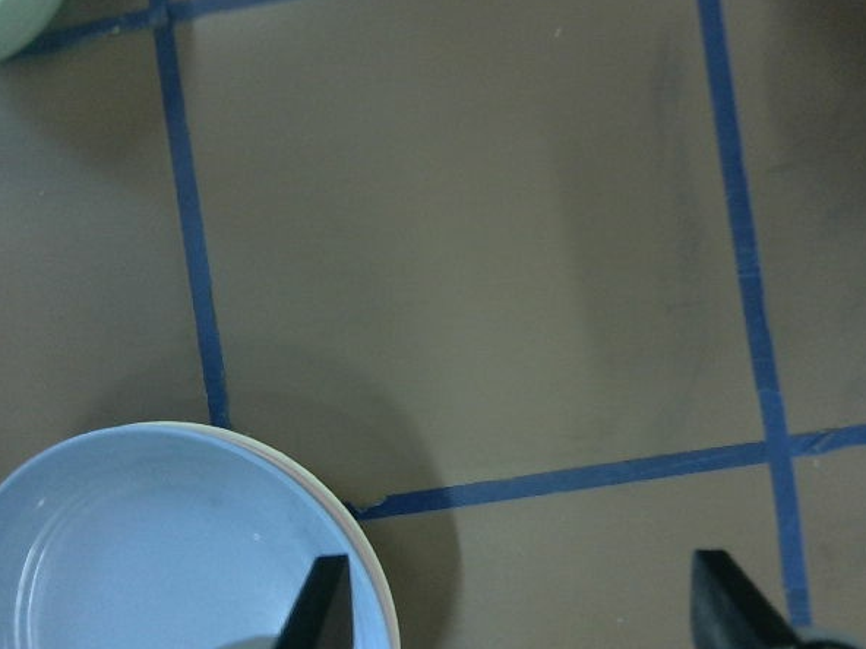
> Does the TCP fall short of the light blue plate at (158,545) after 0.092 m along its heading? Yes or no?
Yes
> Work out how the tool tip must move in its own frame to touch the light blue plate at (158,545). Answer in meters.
0.153 m left, then 0.052 m down, then 0.144 m forward
